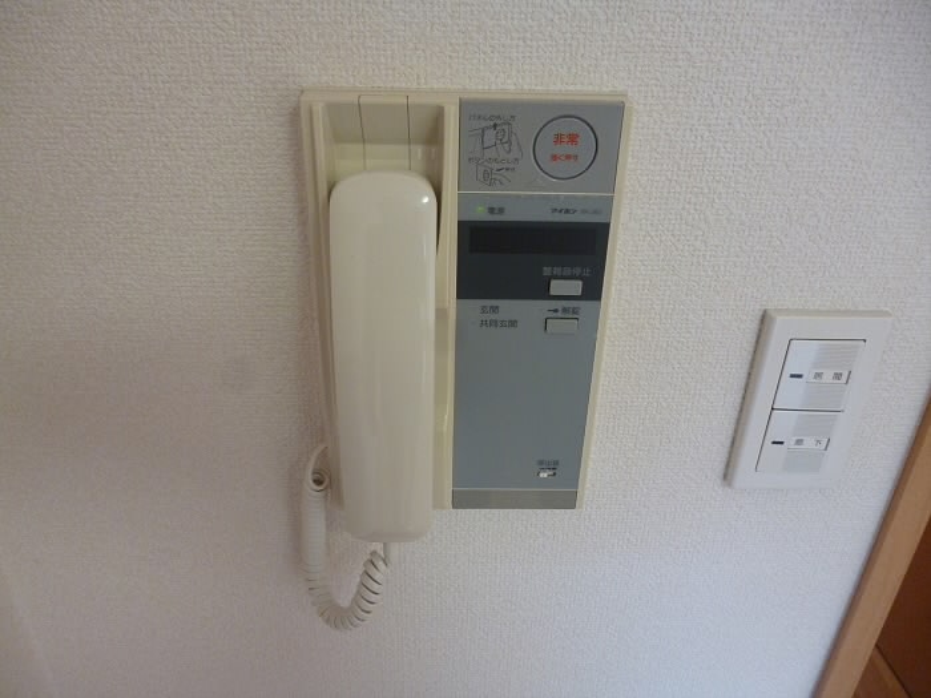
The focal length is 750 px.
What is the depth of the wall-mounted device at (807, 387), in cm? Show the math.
Opposite edges: (828, 311), (785, 488)
True size ≈ 10.7 cm
Size in the image = sqrt((828 - 785)^2 + (488 - 311)^2) = 182 px
Depth = focal length * true size / size in the image = 750 * 10.7 / 182 = 44.1 cm
